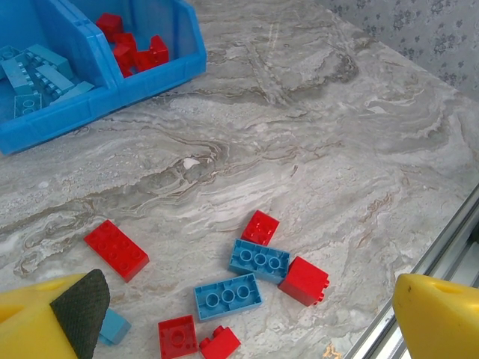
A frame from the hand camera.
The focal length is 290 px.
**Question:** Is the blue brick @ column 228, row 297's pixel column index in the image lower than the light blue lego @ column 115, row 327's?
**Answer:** no

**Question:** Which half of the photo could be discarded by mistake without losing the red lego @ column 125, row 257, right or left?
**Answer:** right

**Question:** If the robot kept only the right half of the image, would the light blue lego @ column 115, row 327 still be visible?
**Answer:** no

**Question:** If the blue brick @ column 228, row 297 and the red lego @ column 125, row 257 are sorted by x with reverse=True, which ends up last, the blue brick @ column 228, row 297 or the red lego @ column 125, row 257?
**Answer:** the red lego

